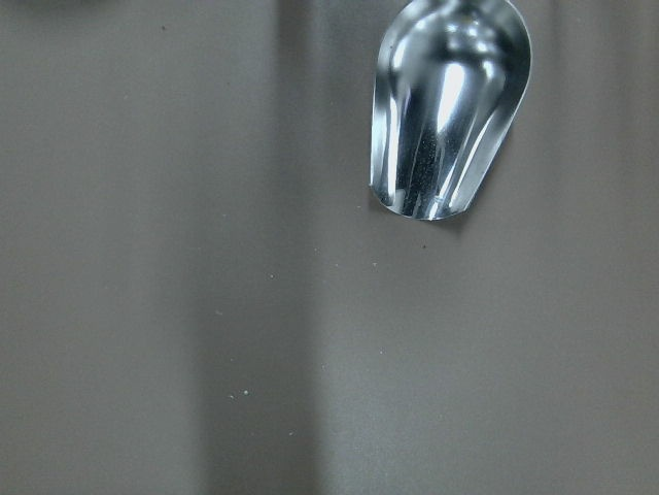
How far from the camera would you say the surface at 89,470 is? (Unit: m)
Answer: Close to 0.354 m.
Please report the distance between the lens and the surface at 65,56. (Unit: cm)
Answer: I'd estimate 35.8 cm.
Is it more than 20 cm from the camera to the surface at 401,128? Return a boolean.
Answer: true
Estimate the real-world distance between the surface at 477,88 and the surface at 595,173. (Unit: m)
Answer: 0.108 m or so.
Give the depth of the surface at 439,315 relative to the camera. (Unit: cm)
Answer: The depth is 34.2 cm.
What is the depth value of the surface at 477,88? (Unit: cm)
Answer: Approximately 31.5 cm.
